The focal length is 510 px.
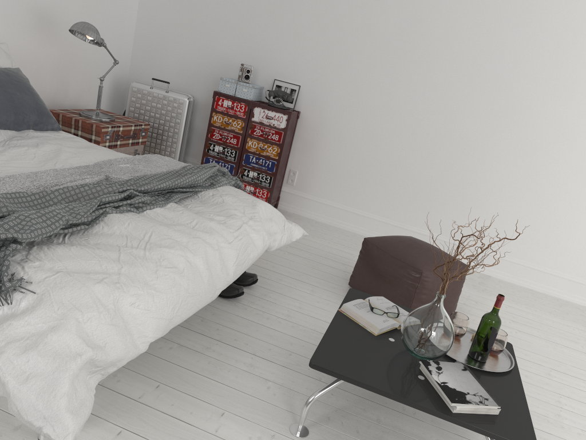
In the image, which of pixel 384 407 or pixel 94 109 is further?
pixel 94 109

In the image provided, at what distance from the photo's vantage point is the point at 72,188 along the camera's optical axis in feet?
7.06

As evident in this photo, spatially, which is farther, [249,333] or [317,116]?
[317,116]

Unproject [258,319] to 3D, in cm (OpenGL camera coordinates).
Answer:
(-18, -53, -272)

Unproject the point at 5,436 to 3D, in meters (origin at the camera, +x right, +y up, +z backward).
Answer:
(-0.91, -0.69, -1.61)

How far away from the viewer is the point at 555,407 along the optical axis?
258 centimetres

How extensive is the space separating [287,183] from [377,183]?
851 millimetres

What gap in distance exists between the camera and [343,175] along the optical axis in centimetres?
464

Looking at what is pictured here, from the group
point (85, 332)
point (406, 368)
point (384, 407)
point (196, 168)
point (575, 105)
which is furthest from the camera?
point (575, 105)

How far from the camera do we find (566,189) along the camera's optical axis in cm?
413

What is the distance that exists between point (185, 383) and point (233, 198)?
1118 millimetres

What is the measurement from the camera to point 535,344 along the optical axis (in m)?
3.27

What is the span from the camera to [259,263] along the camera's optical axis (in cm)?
345

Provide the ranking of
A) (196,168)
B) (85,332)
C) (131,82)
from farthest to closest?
(131,82) > (196,168) > (85,332)

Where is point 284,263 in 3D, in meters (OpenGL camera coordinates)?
(-0.06, -0.30, -3.57)

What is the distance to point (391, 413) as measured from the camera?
2.21 metres

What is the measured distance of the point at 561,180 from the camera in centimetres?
413

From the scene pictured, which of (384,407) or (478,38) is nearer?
(384,407)

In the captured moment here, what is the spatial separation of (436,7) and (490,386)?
3.22 metres

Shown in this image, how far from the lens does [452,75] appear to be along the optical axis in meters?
4.20

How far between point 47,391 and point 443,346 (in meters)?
1.40

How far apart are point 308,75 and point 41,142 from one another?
7.99ft

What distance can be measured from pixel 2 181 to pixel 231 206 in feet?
3.54
